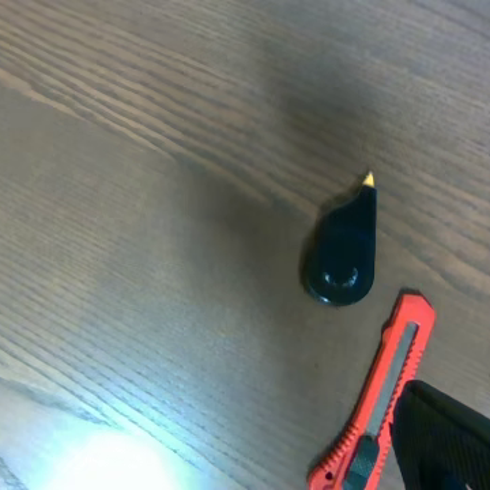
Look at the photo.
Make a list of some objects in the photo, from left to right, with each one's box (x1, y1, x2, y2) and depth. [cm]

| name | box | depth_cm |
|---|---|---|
| black teardrop-shaped object | [302, 174, 377, 306] | 28.8 |
| red utility knife | [309, 294, 436, 490] | 27.4 |

